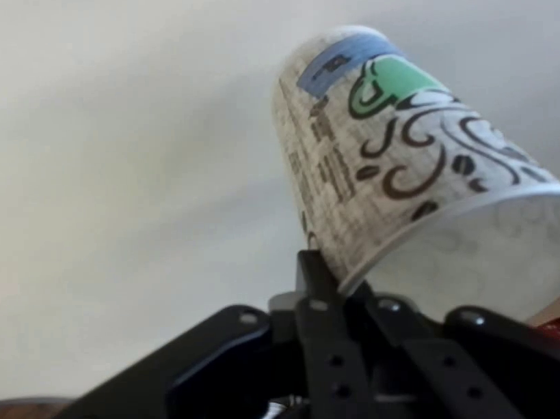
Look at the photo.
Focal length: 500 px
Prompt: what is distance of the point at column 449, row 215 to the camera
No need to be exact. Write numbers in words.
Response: thirteen centimetres

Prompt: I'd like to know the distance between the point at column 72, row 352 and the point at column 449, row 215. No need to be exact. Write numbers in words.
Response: twenty-seven centimetres

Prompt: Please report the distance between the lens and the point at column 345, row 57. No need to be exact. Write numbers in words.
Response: nineteen centimetres

